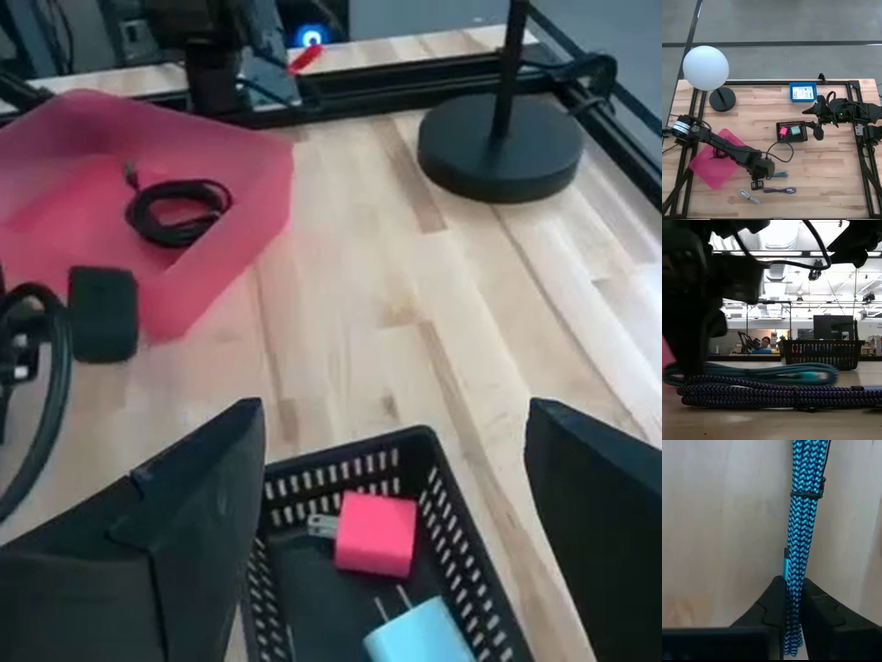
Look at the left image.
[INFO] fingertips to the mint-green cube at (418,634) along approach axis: 11.3 cm
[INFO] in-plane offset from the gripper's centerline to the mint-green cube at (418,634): 2.1 cm right, 17.4 cm down
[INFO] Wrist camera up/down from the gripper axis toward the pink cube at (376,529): Down
